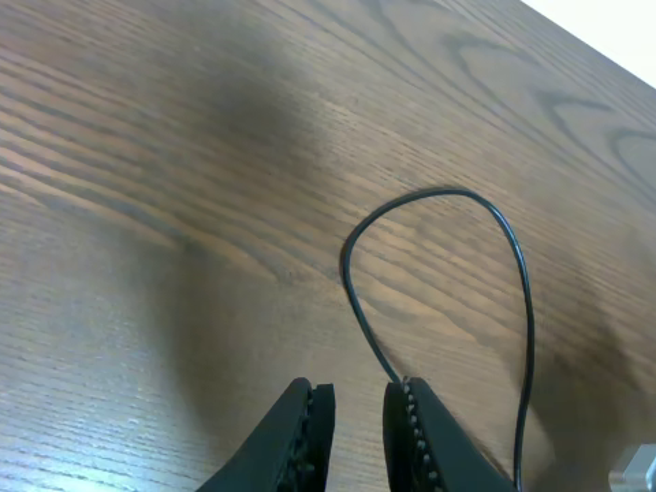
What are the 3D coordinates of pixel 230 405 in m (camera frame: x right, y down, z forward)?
(-0.057, 0.094, 0.266)

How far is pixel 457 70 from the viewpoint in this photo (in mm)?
385

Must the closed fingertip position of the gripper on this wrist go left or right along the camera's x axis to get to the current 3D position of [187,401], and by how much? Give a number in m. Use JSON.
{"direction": "left", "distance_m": 0.086}

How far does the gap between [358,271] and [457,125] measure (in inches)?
6.34

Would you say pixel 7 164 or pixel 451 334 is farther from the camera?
pixel 451 334

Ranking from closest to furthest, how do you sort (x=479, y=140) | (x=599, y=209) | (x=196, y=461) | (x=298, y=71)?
(x=196, y=461) → (x=298, y=71) → (x=479, y=140) → (x=599, y=209)

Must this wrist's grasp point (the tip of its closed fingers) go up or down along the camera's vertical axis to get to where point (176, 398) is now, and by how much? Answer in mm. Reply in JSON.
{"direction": "down", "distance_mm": 53}

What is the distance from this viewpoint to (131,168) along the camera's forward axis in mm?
276

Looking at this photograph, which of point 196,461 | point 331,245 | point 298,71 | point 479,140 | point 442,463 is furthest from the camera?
point 479,140

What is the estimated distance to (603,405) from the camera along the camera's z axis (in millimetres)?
363

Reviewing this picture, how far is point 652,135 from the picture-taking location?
46.5 cm

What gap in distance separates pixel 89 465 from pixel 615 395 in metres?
0.399

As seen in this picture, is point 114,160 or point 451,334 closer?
point 114,160

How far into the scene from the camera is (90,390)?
0.245m

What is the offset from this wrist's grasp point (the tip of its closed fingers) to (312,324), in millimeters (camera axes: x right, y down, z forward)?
(-16, 18, 198)

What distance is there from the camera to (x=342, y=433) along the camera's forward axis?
28.4cm

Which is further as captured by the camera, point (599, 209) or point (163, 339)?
point (599, 209)

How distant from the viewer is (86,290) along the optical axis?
25.5 cm

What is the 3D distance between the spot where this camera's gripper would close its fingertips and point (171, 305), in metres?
0.198

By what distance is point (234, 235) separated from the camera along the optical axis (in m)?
0.289

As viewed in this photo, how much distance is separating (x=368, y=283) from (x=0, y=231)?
0.706ft

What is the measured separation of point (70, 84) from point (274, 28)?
142 millimetres

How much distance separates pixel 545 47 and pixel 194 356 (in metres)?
0.434

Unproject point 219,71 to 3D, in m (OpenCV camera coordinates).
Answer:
(-0.074, -0.119, 0.309)

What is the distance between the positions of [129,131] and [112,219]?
0.056 meters

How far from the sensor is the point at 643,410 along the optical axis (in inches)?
14.81

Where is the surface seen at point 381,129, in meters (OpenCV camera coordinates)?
(0.043, -0.091, 0.345)
